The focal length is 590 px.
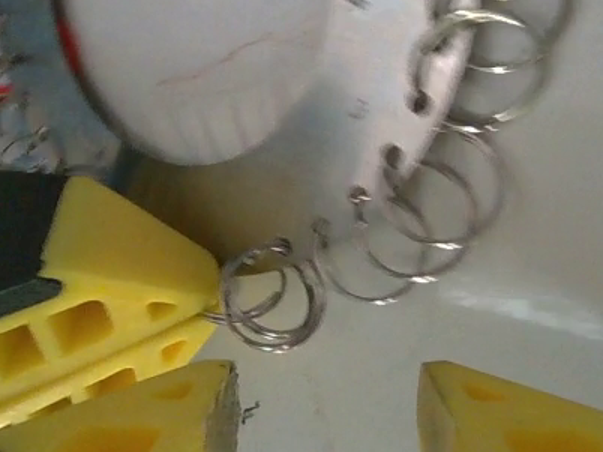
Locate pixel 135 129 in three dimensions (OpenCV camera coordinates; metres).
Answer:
(-0.044, -0.026, 0.157)

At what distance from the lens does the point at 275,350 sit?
0.153m

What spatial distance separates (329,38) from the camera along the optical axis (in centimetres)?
11.9

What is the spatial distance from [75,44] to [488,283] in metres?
0.123

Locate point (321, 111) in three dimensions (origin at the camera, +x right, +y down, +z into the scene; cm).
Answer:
(0.4, -2.5, 12.5)

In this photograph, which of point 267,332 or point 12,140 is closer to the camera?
point 267,332

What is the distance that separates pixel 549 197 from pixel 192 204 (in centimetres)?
8.8

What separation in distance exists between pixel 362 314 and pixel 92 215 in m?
0.063

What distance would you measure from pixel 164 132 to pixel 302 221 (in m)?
0.045

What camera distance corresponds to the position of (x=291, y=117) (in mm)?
130

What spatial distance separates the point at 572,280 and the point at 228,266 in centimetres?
7.5

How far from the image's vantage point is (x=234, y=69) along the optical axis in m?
0.134

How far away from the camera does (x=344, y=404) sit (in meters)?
0.149

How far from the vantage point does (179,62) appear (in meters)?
0.142

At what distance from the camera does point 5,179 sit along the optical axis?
13.4 centimetres

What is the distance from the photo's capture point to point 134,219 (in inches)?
5.20

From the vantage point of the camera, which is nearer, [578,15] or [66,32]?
[578,15]

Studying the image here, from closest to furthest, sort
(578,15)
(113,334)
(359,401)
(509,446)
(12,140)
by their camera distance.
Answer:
(509,446)
(578,15)
(113,334)
(359,401)
(12,140)

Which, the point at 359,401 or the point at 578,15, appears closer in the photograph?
the point at 578,15

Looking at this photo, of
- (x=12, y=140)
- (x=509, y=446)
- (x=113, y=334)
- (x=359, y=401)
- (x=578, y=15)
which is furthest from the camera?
(x=12, y=140)

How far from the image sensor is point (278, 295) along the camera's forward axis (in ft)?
0.485

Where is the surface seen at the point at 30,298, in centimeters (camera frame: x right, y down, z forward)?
(-4.8, 1.3, 10.7)
